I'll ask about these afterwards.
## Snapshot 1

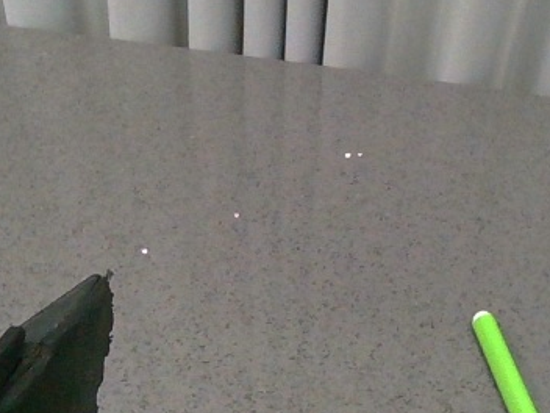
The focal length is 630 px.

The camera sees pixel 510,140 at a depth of 58.9cm.
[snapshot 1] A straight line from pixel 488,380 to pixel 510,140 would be 30.0cm long.
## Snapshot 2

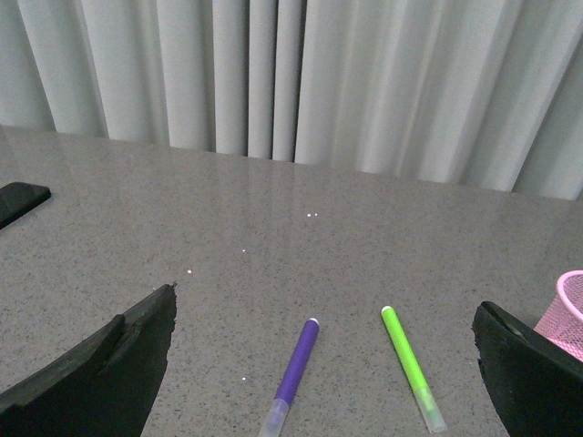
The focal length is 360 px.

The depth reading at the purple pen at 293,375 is 32.1cm.
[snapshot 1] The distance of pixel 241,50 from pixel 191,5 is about 7.8cm.
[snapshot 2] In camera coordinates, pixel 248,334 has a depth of 36.7cm.
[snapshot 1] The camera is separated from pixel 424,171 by 54.2cm.
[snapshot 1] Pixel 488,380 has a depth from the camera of 36.1cm.
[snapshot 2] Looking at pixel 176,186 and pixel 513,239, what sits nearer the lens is pixel 513,239.
